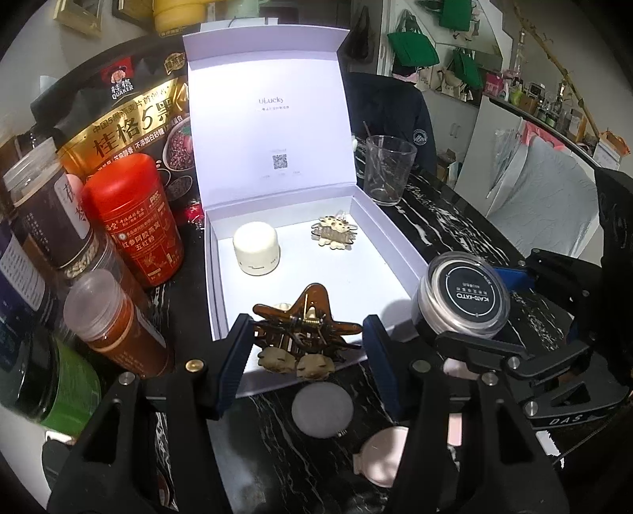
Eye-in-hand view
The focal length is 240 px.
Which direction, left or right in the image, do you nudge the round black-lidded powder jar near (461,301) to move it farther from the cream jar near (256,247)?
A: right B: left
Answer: A
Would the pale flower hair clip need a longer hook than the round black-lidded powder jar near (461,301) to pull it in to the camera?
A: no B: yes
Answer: B
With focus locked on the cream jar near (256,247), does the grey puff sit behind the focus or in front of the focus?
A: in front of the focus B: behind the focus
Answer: A
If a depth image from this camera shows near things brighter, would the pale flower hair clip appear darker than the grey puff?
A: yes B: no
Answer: A
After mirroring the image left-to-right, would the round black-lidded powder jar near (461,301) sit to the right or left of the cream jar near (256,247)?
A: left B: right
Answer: A
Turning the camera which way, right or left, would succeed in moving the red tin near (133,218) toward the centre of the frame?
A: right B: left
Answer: B
